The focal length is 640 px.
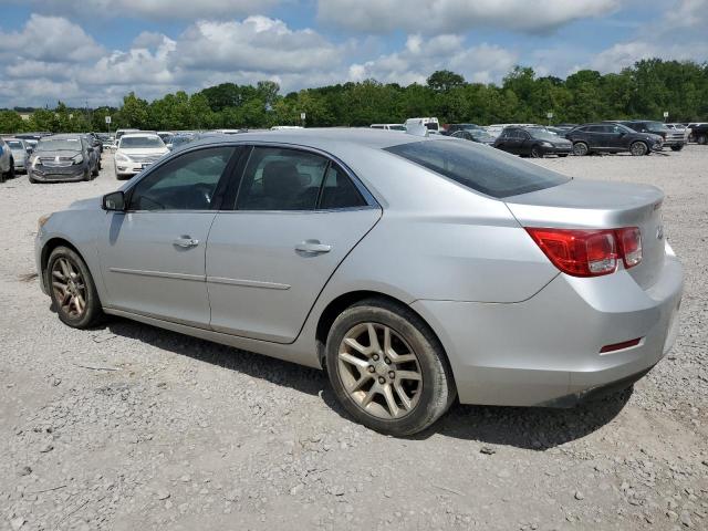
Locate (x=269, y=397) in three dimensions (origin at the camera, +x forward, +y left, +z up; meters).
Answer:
(3.98, 0.52, -0.82)

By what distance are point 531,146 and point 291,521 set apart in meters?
29.1

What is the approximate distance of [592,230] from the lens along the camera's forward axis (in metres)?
2.89

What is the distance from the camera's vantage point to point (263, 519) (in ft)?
9.15

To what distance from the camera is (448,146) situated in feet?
13.1

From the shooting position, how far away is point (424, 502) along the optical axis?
9.40ft

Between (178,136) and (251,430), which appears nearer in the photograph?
(251,430)

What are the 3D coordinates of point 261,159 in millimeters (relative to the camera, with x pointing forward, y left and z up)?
(4023, 577, 660)

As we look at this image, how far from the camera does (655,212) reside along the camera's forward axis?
3352mm

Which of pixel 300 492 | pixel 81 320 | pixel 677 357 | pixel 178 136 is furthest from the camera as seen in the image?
pixel 178 136

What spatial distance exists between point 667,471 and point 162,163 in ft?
11.9

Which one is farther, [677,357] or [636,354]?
[677,357]

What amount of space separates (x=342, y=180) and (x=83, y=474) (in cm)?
200

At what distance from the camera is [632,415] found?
11.8ft

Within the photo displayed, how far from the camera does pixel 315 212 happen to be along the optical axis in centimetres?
361

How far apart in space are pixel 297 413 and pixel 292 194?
129cm

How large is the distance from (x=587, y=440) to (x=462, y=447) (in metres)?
0.65

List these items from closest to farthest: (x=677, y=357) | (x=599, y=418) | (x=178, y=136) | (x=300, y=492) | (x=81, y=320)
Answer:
(x=300, y=492)
(x=599, y=418)
(x=677, y=357)
(x=81, y=320)
(x=178, y=136)

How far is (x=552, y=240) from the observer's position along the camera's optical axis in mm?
2900

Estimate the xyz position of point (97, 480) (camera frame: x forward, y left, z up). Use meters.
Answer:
(3.10, 1.23, -1.03)

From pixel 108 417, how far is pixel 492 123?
80.2m

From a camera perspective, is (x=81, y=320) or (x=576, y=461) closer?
(x=576, y=461)

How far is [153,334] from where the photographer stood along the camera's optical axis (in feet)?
17.1
